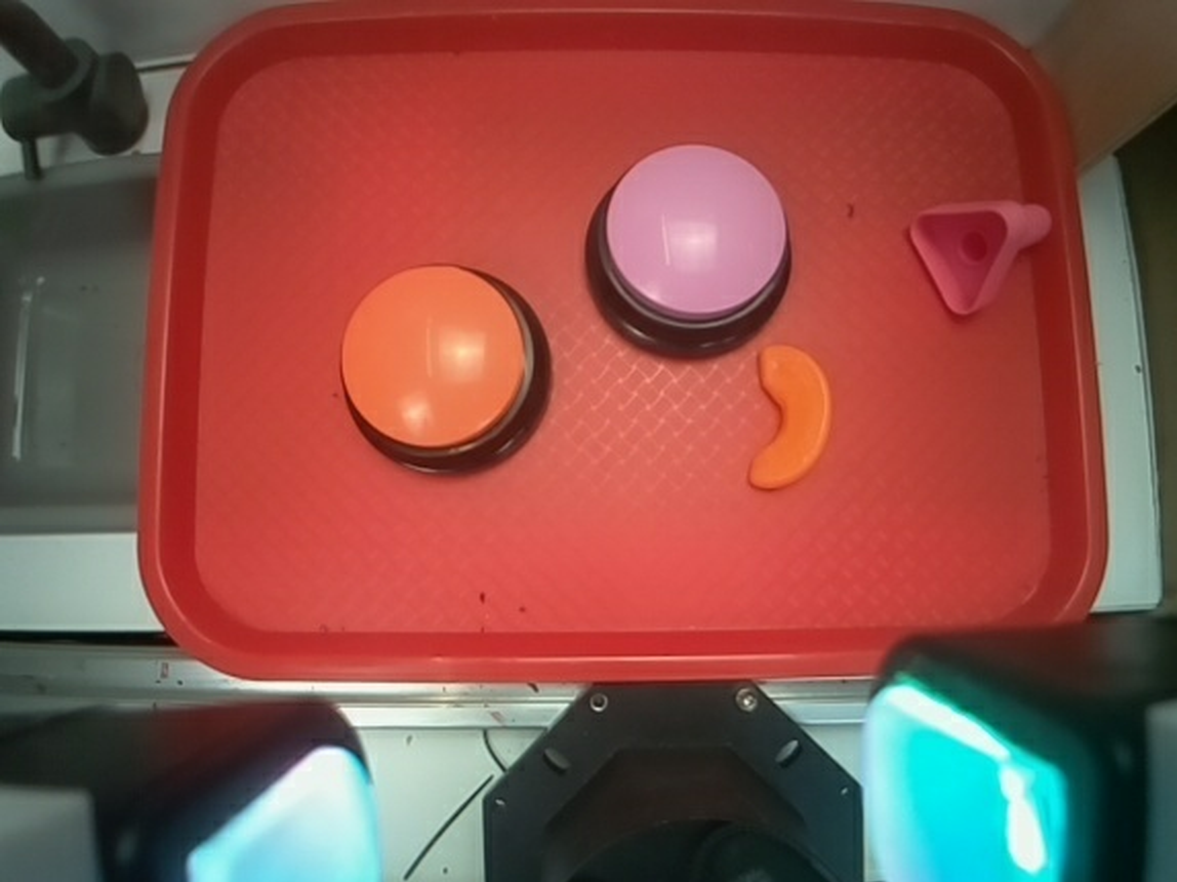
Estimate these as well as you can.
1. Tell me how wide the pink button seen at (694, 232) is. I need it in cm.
7 centimeters
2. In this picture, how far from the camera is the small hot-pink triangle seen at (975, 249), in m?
0.29 meters
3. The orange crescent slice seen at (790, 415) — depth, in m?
0.29 meters
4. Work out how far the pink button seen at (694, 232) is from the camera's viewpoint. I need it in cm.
26 centimeters
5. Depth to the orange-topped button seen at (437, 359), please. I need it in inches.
10 inches
